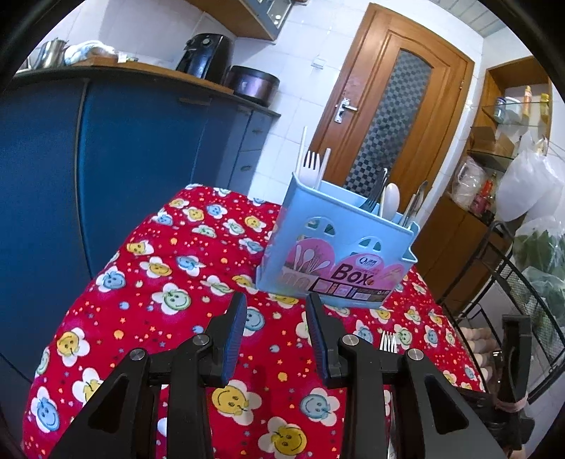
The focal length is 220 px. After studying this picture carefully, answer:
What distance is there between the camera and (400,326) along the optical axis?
0.261 m

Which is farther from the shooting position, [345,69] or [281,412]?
[345,69]

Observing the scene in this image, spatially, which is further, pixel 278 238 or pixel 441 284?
pixel 441 284

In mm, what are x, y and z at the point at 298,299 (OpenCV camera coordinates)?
(24, 68, 251)

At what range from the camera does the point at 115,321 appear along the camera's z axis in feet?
0.472

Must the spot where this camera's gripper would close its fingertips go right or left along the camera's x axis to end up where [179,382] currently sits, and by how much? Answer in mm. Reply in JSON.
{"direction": "left", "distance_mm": 31}

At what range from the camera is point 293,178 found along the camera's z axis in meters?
0.213

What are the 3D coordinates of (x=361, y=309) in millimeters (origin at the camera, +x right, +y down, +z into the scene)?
(113, 90, 270)

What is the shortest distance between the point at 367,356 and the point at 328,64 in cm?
154.2

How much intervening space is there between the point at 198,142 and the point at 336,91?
96.0 cm

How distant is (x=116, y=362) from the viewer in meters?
0.116

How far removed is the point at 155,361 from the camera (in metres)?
0.065

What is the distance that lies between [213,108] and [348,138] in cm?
89.3

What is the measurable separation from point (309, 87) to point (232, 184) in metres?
0.809

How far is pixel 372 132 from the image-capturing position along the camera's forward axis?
3.788 feet

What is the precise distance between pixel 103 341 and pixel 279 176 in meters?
1.444

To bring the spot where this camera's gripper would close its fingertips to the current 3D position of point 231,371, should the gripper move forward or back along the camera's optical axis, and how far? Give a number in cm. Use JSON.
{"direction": "back", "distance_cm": 5.8}

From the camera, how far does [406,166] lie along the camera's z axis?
1.186 metres

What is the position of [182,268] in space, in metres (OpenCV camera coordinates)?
(-0.114, 0.032, 0.242)

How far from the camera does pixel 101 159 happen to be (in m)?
0.328

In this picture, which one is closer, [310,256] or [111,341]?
[111,341]

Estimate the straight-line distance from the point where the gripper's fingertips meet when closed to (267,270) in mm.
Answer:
119

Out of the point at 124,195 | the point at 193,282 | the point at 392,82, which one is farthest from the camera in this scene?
the point at 392,82

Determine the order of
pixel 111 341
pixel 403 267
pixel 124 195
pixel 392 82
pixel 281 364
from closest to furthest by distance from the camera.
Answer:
pixel 111 341, pixel 281 364, pixel 403 267, pixel 124 195, pixel 392 82

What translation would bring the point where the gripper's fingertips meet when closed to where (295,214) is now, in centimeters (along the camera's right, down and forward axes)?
(1.7, -6.1, 7.6)

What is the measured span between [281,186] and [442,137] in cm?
120.5

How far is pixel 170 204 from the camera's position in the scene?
1.175 feet
